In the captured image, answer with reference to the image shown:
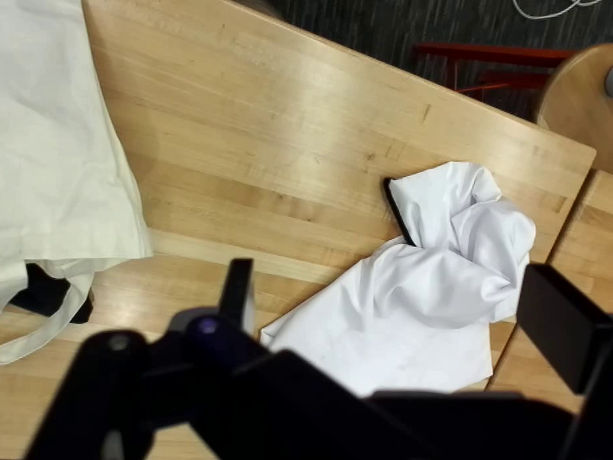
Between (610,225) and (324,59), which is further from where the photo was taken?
(610,225)

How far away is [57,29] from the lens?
0.41m

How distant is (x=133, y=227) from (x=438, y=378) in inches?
20.51

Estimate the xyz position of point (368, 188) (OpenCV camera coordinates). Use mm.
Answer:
(78, -52, 613)

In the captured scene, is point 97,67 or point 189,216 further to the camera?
point 189,216

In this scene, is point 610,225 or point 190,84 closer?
point 190,84

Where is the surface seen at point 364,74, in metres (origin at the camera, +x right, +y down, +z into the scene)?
(0.067, -0.180, 0.563)

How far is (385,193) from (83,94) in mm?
368

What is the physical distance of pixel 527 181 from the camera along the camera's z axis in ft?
2.29

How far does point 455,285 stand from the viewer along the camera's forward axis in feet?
2.09

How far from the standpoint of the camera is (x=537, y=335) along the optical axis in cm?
15.2

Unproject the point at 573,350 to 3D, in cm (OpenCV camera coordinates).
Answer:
(7.2, 3.3, 13.2)

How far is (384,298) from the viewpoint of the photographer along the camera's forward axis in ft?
2.09

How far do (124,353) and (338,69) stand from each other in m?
0.50

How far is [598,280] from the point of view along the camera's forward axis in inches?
32.57

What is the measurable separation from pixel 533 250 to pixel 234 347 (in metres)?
0.75

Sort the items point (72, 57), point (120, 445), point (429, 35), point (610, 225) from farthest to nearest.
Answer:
1. point (429, 35)
2. point (610, 225)
3. point (72, 57)
4. point (120, 445)

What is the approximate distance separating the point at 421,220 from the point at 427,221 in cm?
1.1

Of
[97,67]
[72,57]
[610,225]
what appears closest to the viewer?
[72,57]

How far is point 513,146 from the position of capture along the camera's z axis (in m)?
0.67

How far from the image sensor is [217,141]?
0.54 m

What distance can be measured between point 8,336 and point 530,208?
0.70 meters

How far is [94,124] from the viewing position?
40.0 cm
